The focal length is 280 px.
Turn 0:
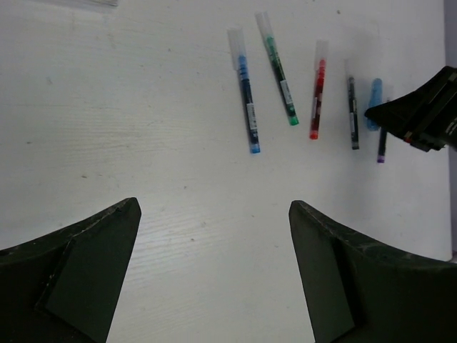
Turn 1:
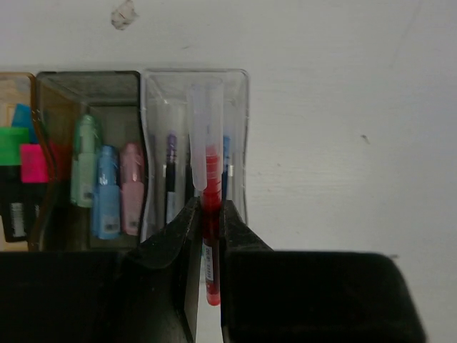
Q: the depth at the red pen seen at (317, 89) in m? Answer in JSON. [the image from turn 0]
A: {"value_m": 0.388}
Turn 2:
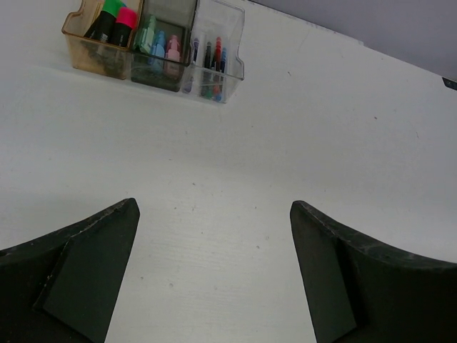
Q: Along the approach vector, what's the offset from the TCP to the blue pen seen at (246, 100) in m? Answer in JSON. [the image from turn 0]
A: {"value_m": 0.188}
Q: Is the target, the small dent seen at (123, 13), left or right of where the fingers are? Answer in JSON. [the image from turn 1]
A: {"value": "left"}
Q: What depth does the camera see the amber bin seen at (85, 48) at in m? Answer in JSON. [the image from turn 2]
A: {"value_m": 0.363}
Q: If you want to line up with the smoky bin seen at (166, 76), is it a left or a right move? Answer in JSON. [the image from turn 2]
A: {"value": "left"}
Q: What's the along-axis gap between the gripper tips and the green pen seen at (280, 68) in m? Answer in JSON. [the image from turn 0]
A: {"value_m": 0.239}
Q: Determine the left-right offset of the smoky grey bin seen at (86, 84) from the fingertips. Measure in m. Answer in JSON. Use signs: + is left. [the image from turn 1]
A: {"left_m": 0.108}
